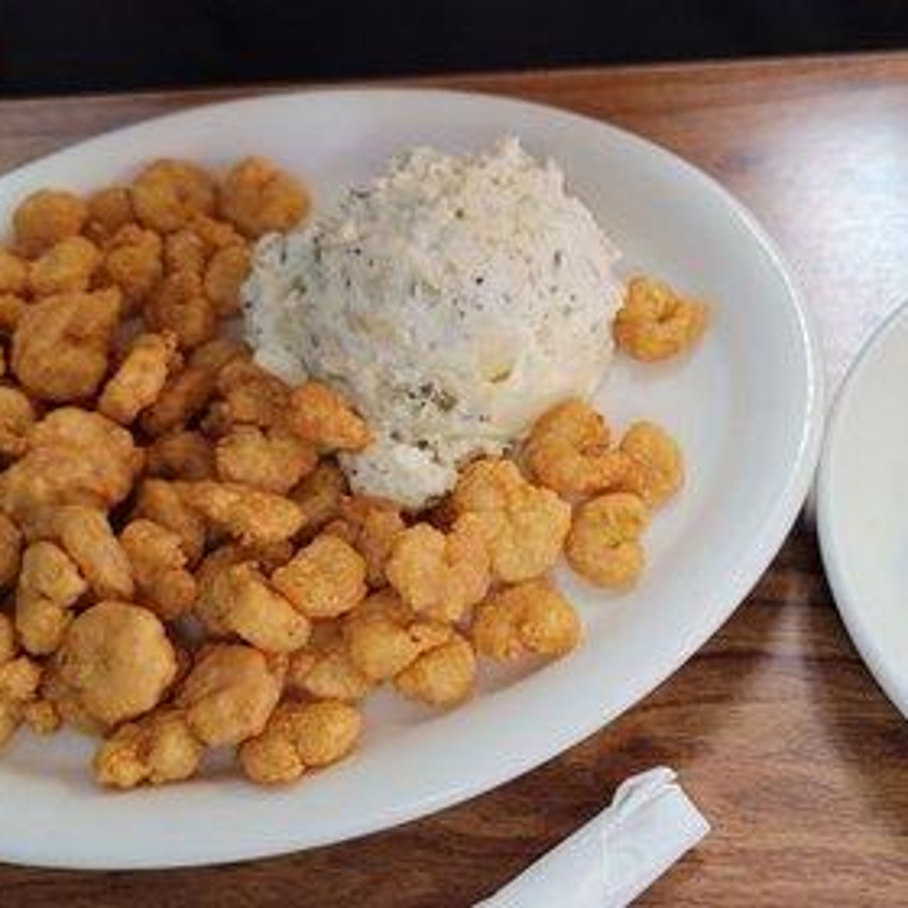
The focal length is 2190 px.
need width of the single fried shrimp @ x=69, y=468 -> Measured across, the single fried shrimp @ x=69, y=468 comes to 27 millimeters.
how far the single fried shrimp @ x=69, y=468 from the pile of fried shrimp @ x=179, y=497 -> The actual distance between the single fried shrimp @ x=69, y=468 and the pile of fried shrimp @ x=179, y=497 is close to 31 millimeters.
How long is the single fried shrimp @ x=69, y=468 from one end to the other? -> The estimate for the length of the single fried shrimp @ x=69, y=468 is 40 millimeters.
